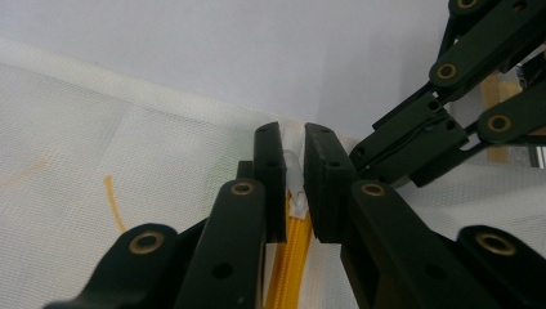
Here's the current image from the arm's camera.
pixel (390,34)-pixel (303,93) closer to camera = pixel (303,93)
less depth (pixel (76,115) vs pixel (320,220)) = pixel (320,220)
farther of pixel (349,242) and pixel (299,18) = pixel (299,18)
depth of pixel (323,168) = 8 centimetres
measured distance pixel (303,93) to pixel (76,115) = 10 centimetres
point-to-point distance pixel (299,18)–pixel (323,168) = 10 centimetres
